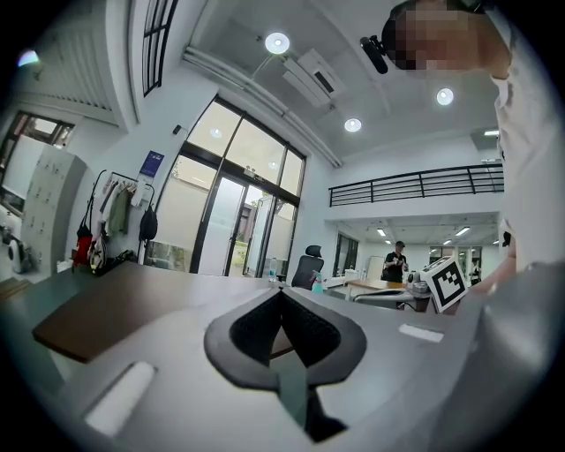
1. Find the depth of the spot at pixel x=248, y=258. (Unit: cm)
359 centimeters.
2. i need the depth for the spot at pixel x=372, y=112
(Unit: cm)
292 centimeters.
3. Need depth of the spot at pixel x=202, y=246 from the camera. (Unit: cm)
242 centimeters.
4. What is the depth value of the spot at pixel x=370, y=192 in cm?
371 centimeters.
